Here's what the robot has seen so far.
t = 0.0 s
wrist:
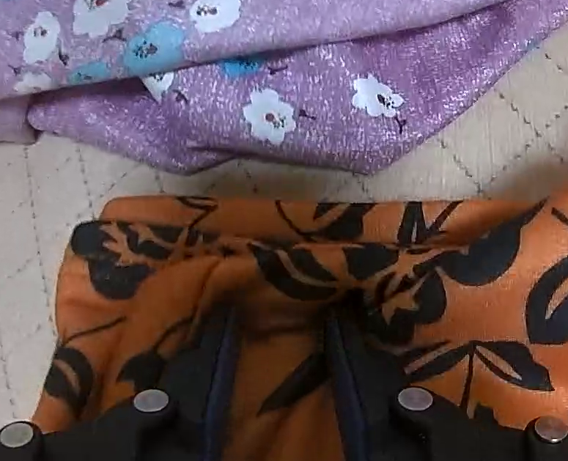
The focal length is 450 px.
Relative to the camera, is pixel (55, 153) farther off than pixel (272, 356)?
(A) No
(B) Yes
(B) Yes
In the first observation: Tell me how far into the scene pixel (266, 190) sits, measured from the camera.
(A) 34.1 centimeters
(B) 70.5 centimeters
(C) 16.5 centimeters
(C) 16.5 centimeters
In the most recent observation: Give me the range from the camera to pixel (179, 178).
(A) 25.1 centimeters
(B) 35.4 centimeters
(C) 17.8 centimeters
(C) 17.8 centimeters
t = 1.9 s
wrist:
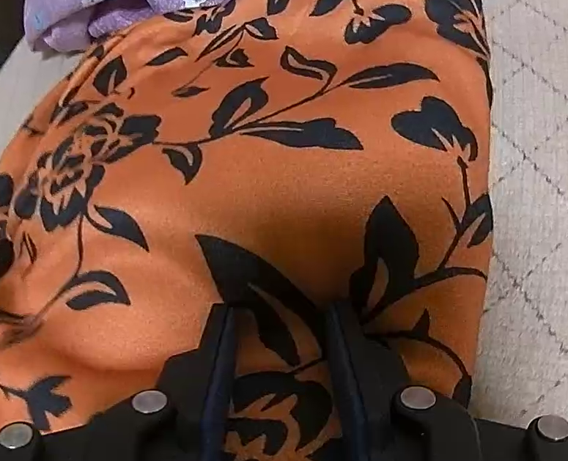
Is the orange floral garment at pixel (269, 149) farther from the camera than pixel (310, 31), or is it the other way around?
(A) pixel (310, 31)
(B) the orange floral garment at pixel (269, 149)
(A) pixel (310, 31)
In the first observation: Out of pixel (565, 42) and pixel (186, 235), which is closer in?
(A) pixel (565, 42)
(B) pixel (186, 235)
(B) pixel (186, 235)
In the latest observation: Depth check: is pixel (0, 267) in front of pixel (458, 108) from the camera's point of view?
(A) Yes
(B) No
(B) No
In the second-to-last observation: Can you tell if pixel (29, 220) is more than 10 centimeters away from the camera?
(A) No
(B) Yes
(B) Yes
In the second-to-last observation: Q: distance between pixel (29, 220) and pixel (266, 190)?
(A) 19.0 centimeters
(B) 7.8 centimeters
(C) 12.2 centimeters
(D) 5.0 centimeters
(C) 12.2 centimeters
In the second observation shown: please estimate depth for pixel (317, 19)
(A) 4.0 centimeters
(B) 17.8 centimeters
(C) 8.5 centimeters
(B) 17.8 centimeters
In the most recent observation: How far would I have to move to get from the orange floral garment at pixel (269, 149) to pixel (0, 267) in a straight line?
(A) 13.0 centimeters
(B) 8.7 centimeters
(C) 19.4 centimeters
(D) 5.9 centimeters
(A) 13.0 centimeters
